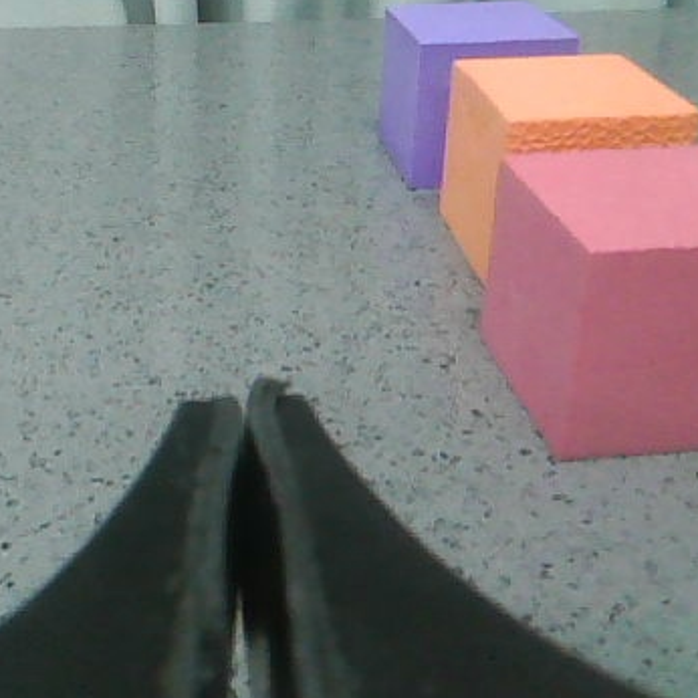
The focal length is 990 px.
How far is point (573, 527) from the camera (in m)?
0.223
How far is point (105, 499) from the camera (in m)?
0.233
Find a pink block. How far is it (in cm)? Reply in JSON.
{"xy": [656, 297], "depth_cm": 22.5}
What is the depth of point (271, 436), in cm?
10.7
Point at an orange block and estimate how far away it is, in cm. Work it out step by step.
Position in the image: (517, 105)
Opposite edges: (443, 187), (634, 63)
Apparent size = √((634 - 443)² + (187 - 63)²) = 228 px
Real size ≈ 7.5 cm
Distance = focal length × real size / apparent size = 990 × 7.5 / 228 = 32.6 cm
